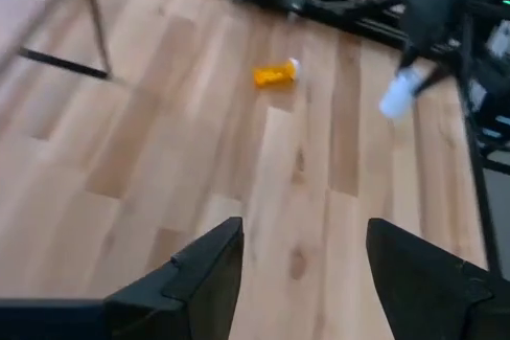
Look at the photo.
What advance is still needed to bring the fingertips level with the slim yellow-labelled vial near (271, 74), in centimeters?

approximately 39.1 cm

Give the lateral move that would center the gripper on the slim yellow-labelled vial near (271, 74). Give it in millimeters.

left: 26 mm

